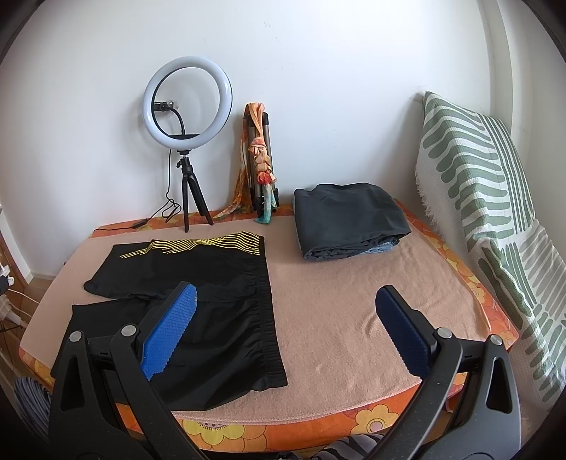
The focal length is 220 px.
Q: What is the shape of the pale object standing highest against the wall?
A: A circular ring.
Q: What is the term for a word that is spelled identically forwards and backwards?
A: Such a word is called a palindrome.
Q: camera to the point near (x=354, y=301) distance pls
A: 36.8 cm, roughly.
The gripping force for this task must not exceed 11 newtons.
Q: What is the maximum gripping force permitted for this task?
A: The maximum permitted gripping force is 11 newtons.
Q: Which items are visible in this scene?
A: Dark garments, a lamp on a tripod, patterned cloths, cables, gripper jaws.
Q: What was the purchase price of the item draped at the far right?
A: Cannot be determined from the photo.
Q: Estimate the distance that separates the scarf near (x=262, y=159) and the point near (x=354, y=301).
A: Best guess: 38.7 cm.
